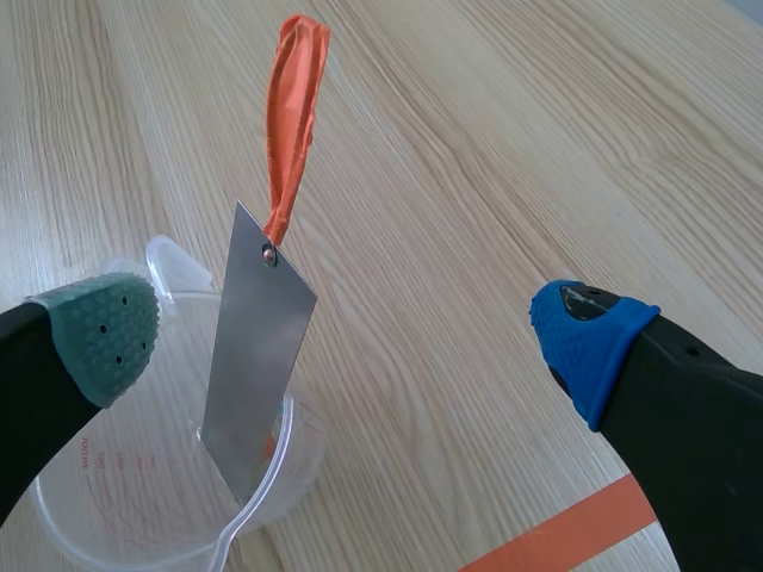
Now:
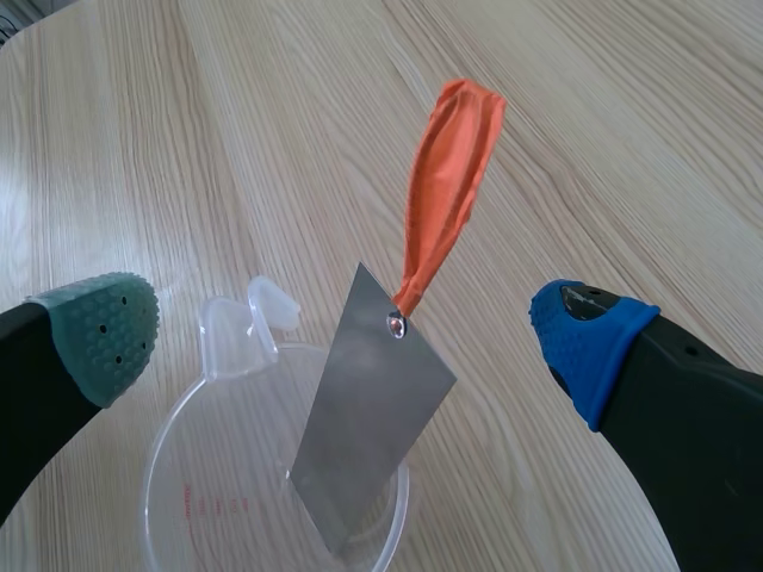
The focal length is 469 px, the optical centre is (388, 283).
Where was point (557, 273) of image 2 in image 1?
[457, 238]
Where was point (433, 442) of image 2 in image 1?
[339, 395]
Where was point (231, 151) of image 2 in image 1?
[146, 129]
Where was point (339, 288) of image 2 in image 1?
hidden
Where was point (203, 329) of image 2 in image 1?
hidden
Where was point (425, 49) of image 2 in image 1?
[339, 32]
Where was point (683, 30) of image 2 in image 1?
[571, 20]
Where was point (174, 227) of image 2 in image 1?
[85, 203]
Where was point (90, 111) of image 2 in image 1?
out of view
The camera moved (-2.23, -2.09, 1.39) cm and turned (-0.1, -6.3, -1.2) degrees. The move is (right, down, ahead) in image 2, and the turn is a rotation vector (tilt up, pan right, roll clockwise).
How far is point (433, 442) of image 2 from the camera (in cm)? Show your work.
Same point in image 1: (339, 395)
Lens distortion: small
Corrected for the turn = (339, 395) rotated by (0.1, 6.3, 1.2) degrees = (388, 393)
Parallax in y = 393 - 442 = -49 px
Pixels from centre = 393 - 283 = 110 px
Depth = (focal length * move down - pixels from centre * move ahead) / parallax = (469 * (-2.09) - 110 * 1.39) / (-49) = (-980.21 - 152.9) / (-49) = -1133.11 / (-49) = 23.1 cm
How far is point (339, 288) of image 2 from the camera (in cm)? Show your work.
Same point in image 1: hidden, so can't triangulate
Depth by eye ≈ 28.2 cm
